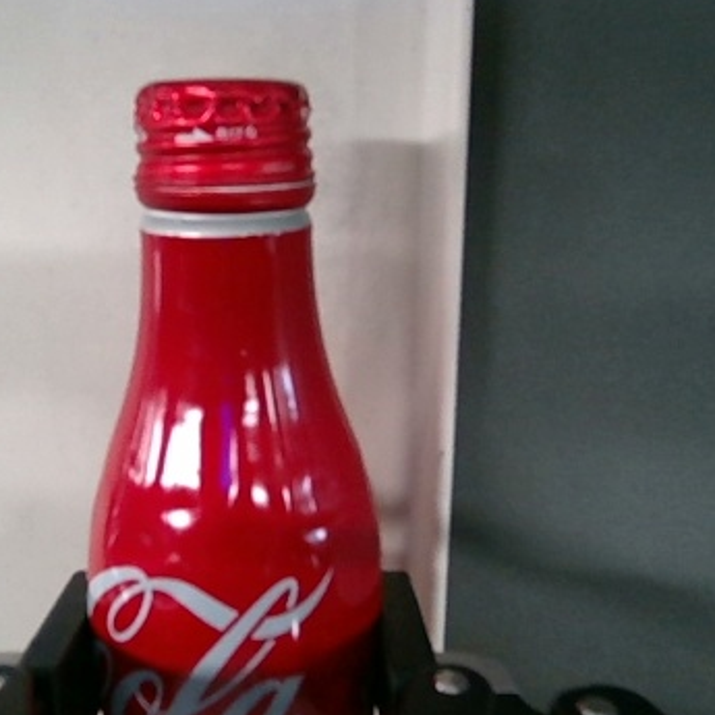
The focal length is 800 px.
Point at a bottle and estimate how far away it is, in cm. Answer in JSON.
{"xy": [233, 562], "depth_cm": 11.2}
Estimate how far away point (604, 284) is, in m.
0.171
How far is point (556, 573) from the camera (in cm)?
18.1
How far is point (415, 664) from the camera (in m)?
0.115
